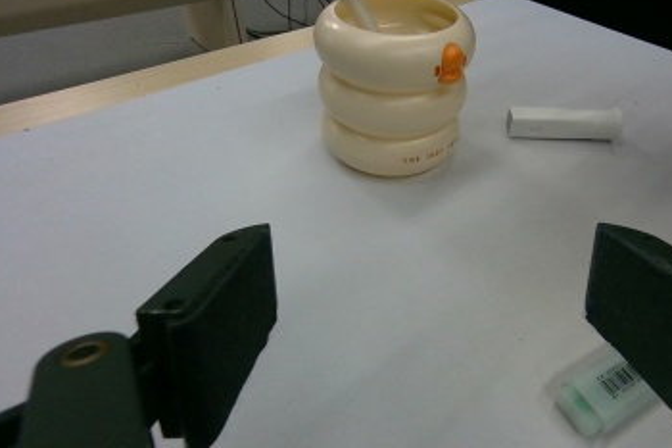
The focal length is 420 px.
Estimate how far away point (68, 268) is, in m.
0.23
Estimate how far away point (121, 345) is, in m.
0.06
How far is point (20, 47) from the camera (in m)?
1.83
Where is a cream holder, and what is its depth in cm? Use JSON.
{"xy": [392, 87], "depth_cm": 24.2}
